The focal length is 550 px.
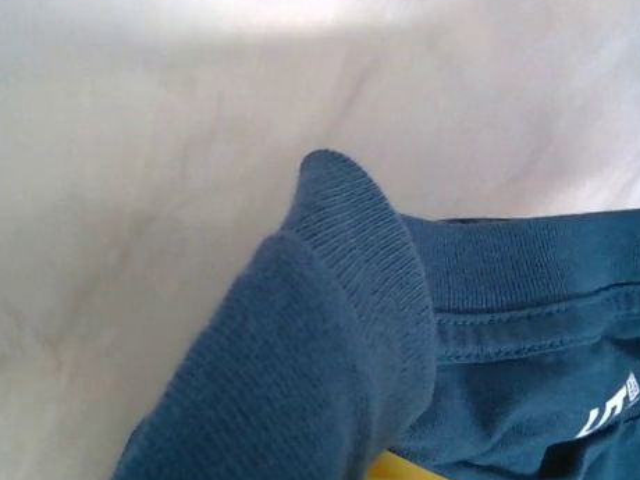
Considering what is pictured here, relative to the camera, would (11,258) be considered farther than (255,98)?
No

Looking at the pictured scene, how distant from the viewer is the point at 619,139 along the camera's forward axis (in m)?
0.278

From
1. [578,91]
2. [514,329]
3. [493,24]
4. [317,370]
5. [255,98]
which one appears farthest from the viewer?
[578,91]

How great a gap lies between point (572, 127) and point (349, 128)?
0.442ft

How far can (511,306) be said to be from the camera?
0.105 m

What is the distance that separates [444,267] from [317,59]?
7.9cm

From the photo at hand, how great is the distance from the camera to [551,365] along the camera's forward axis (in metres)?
0.112

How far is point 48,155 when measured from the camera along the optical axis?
0.110m

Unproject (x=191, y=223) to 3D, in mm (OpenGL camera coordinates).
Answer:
(-31, 4, -130)

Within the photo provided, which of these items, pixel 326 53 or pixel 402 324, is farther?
pixel 326 53

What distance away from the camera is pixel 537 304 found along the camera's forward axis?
4.21 inches

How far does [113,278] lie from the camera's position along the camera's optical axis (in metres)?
0.118

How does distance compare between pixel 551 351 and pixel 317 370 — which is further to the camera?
pixel 551 351

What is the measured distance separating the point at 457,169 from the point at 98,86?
123 millimetres

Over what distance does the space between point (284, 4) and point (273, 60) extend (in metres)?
0.015

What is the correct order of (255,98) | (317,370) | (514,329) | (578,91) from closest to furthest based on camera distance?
(317,370) → (514,329) → (255,98) → (578,91)

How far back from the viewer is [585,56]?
25.1cm

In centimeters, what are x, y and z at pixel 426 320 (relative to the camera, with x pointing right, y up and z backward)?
(1.6, -1.2, -8.3)

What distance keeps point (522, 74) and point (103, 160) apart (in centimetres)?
16.9

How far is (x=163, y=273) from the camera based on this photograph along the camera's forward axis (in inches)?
4.94

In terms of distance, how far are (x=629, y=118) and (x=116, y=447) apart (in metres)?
0.285

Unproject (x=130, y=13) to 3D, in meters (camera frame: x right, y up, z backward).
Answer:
(-0.041, 0.049, -0.120)

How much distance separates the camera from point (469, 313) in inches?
3.99
